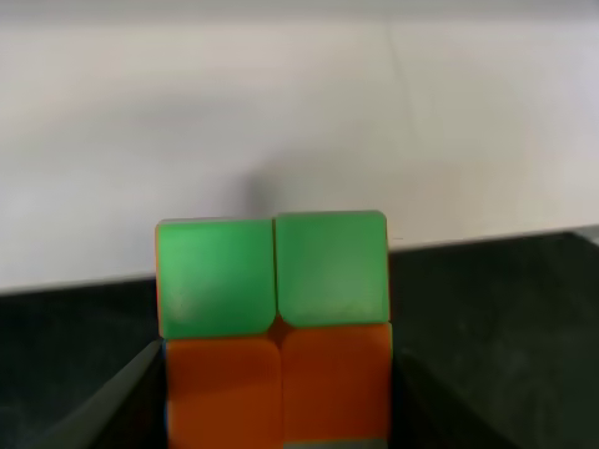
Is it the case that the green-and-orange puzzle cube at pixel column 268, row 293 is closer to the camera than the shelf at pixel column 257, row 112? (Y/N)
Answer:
Y
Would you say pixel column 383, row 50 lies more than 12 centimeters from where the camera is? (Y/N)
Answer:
Y
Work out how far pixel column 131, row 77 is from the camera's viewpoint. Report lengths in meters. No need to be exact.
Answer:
0.22 meters
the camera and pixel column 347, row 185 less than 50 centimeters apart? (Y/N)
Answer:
Y
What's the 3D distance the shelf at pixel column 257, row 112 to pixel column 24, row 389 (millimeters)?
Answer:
224 millimeters
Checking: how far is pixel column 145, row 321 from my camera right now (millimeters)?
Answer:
271 millimeters
